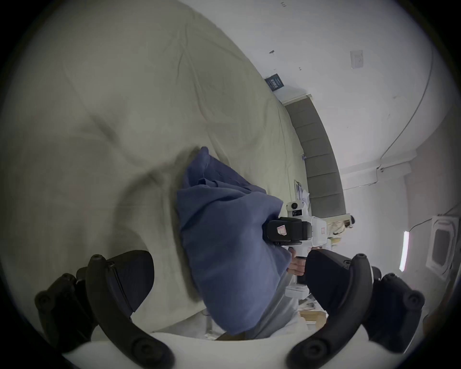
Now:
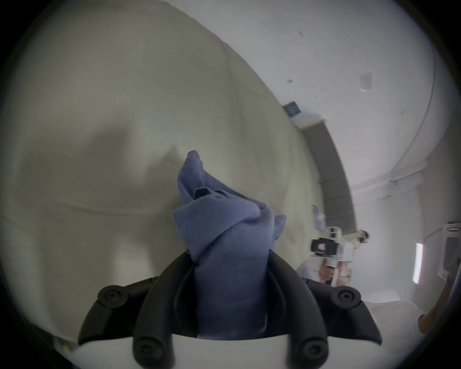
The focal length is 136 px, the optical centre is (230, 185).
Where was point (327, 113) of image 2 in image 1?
[313, 88]
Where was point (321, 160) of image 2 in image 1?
[304, 136]
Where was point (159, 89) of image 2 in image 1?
out of view
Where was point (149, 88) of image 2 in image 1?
out of view
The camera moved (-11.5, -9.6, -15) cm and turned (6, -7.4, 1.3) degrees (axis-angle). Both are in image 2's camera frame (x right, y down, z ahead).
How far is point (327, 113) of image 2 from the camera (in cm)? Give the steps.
In image 1: (313, 88)
Lens distortion: too large to triangulate
Depth by eye ≈ 108.9 cm
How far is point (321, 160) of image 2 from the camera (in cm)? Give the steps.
In image 1: (304, 136)
Lens distortion: too large to triangulate
Depth by eye ≈ 113.9 cm
